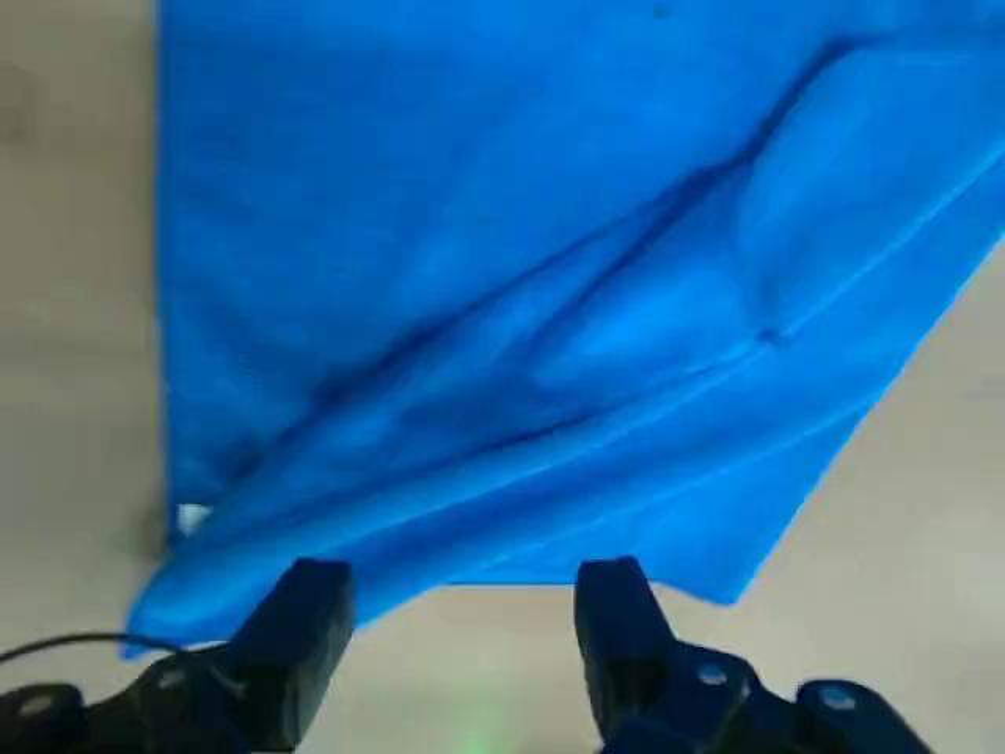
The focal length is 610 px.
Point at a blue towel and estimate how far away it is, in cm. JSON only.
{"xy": [545, 286], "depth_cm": 25.1}
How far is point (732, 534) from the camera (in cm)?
37.3
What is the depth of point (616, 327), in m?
0.256
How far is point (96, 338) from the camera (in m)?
0.232
